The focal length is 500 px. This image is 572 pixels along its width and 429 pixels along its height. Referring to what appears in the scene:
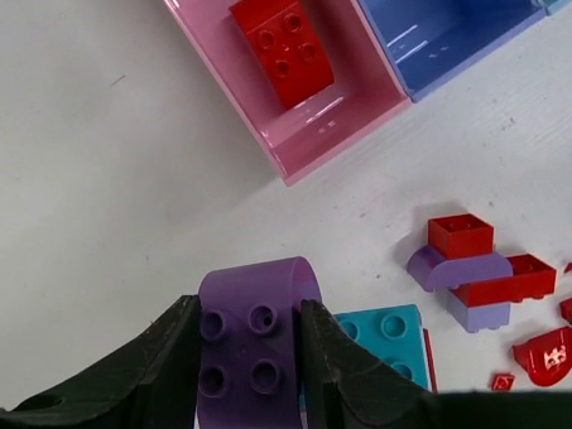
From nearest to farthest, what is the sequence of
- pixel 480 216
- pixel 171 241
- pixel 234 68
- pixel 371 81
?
pixel 371 81 < pixel 234 68 < pixel 171 241 < pixel 480 216

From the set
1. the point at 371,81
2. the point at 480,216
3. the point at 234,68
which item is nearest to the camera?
the point at 371,81

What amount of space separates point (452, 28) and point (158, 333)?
0.276 m

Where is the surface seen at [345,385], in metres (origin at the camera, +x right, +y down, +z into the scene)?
(0.010, 0.028, 0.079)

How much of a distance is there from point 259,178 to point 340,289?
101mm

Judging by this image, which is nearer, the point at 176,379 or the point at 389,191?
the point at 176,379

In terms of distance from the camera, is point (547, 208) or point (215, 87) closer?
point (215, 87)

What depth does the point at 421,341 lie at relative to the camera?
16.5 cm

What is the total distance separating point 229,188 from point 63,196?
10.5 cm

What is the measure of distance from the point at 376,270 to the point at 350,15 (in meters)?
0.178

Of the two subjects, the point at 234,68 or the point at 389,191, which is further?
the point at 389,191

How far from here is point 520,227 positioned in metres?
0.363

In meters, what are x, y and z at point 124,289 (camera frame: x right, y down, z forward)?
(-0.112, 0.052, 0.335)

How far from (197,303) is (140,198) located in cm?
19.8

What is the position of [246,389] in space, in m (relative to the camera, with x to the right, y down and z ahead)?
(-0.011, 0.048, 0.133)

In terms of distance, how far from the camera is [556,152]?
34.9 centimetres

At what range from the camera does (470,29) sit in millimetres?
285

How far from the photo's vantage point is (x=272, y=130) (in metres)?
0.313

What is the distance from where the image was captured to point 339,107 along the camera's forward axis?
0.306m

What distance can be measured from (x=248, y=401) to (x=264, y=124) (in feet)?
0.684

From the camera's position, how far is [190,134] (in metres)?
0.312

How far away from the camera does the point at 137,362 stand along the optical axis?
0.299ft

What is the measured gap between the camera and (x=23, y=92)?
0.954ft
